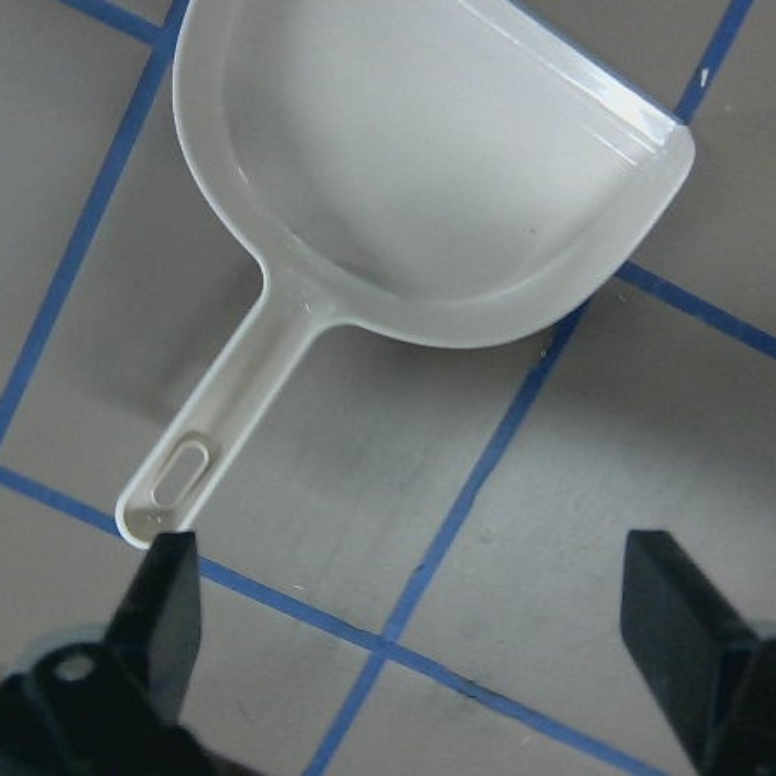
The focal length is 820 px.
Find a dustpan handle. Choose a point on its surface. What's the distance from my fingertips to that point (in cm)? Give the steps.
Where the fingertips would meet: at (412, 553), depth ~ 15.9 cm
Dustpan handle: at (210, 428), depth ~ 35.0 cm
Ahead = object depth - fingertip depth = 35.0 - 15.9 = 19.1 cm
Right of the fingertips ~ -7.3 cm
Down from the fingertips ~ -0.7 cm
Straight-line distance = sqrt(ahead**2 + right**2 + down**2) = sqrt(19.1**2 + (-7.3)**2 + (-0.7)**2) = 20.5 cm
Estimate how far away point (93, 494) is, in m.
0.365
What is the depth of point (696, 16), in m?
0.326
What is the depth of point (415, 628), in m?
0.382
